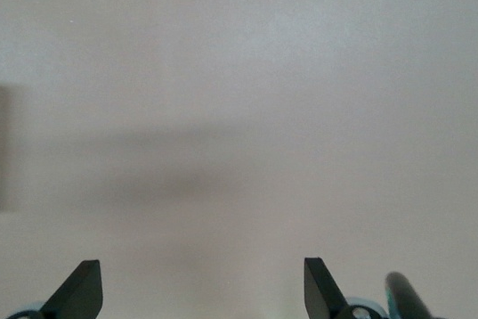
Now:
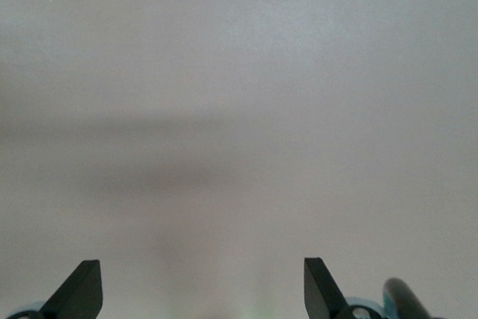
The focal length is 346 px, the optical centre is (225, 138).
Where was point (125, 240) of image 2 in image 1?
[149, 253]
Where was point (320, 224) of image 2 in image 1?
[344, 230]
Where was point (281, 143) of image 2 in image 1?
[302, 150]
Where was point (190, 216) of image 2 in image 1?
[214, 228]
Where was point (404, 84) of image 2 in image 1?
[422, 87]
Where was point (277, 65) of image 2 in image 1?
[295, 74]
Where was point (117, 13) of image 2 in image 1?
[137, 31]
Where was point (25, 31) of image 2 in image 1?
[47, 52]
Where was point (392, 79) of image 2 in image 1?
[409, 83]
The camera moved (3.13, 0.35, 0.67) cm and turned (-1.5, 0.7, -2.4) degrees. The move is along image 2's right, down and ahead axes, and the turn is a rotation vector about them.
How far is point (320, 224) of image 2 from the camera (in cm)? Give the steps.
Same point in image 1: (344, 230)
Lens distortion: small
Corrected for the turn = (344, 230) rotated by (1.5, -0.7, 2.4) degrees = (335, 225)
Parallax in x = 335 - 320 = 15 px
Pixels from centre = 335 - 225 = 110 px
Depth = (focal length * move right - pixels from centre * move ahead) / parallax = (346 * 3.13 - 110 * 0.67) / 15 = (1082.98 - 73.7) / 15 = 1009.28 / 15 = 67.3 cm
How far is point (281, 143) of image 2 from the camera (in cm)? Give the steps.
Same point in image 1: (302, 150)
Lens distortion: small
Corrected for the turn = (302, 150) rotated by (1.5, -0.7, 2.4) degrees = (297, 144)
Parallax in x = 297 - 281 = 16 px
Pixels from centre = 297 - 225 = 72 px
Depth = (focal length * move right - pixels from centre * move ahead) / parallax = (346 * 3.13 - 72 * 0.67) / 16 = (1082.98 - 48.24) / 16 = 1034.74 / 16 = 64.7 cm
